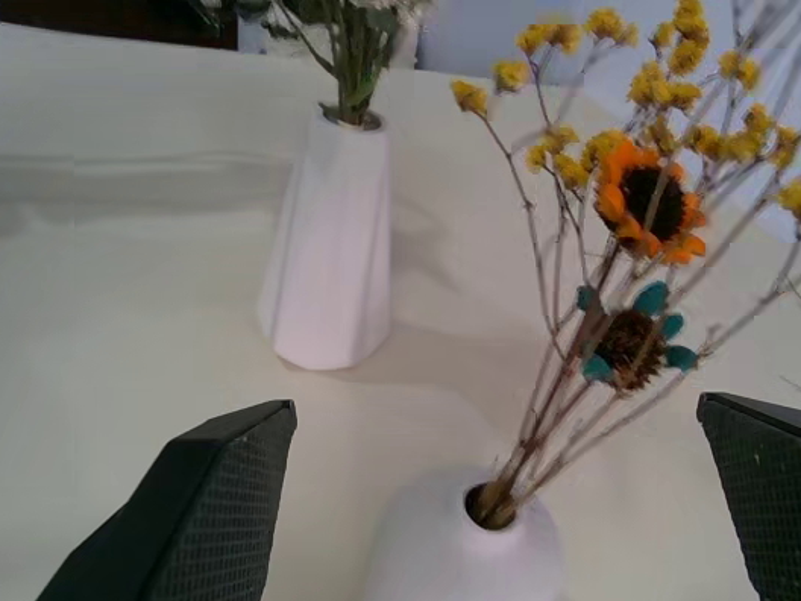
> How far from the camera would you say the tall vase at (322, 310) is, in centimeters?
approximately 33.6 centimeters
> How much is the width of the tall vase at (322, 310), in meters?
approximately 0.062 meters
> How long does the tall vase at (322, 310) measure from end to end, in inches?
approximately 5.5 inches
